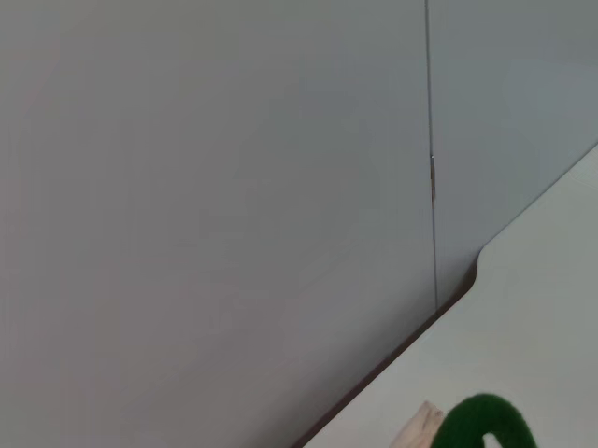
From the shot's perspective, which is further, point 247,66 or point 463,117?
point 463,117

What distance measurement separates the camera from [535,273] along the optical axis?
1.803 ft

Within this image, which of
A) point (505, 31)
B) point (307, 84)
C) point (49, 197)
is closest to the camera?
point (49, 197)

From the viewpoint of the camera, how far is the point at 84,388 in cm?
31.1

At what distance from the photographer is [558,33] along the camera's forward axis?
497 millimetres

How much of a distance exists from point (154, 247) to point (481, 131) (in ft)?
1.015

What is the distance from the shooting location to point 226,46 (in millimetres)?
277

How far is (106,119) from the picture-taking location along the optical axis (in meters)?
0.252

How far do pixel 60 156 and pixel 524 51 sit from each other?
38.5 cm

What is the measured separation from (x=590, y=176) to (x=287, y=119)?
1.503 ft

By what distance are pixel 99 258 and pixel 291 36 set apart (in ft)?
0.496

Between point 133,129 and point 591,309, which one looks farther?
point 591,309

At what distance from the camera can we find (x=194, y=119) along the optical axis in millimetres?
284

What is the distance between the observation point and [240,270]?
355mm

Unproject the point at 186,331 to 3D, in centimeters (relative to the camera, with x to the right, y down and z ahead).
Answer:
(-6.4, 6.4, 34.6)

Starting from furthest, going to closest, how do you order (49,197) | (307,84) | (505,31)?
(505,31)
(307,84)
(49,197)

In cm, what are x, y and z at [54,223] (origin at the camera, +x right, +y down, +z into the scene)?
(-10.7, -0.1, 25.7)

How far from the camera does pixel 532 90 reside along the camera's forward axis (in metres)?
0.511

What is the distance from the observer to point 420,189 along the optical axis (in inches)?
18.05

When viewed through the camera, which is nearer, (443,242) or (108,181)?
(108,181)

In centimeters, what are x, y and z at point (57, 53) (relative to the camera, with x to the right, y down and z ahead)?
(-9.3, -6.8, 22.7)

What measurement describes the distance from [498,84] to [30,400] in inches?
15.89

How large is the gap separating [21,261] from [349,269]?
0.248 metres
